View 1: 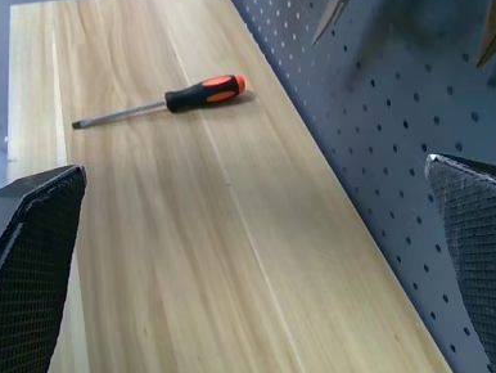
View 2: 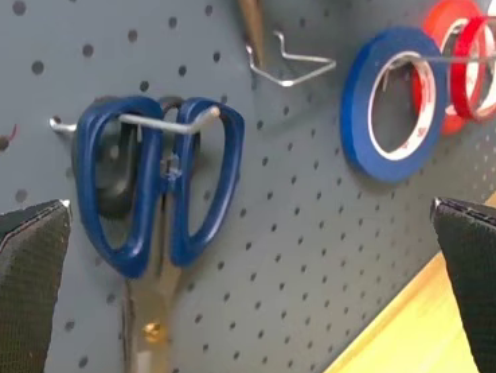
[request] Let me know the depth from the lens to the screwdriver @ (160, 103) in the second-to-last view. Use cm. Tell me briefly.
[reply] Estimated at 50.9 cm.
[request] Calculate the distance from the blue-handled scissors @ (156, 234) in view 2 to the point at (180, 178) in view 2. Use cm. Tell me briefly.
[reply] Looks like 3.5 cm.
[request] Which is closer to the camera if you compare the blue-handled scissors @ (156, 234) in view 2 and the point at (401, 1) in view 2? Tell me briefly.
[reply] the blue-handled scissors @ (156, 234) in view 2
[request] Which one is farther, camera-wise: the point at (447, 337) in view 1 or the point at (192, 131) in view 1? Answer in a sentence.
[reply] The point at (192, 131) in view 1 is further away.
